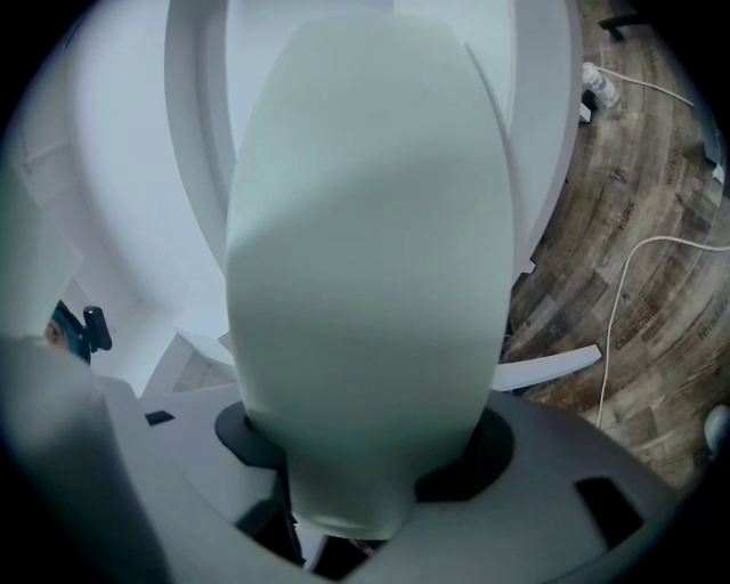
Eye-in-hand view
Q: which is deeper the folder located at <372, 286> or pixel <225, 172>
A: pixel <225, 172>
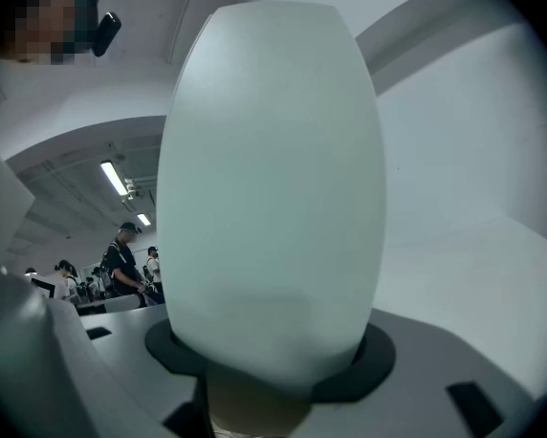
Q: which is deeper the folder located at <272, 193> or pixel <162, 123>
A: pixel <162, 123>
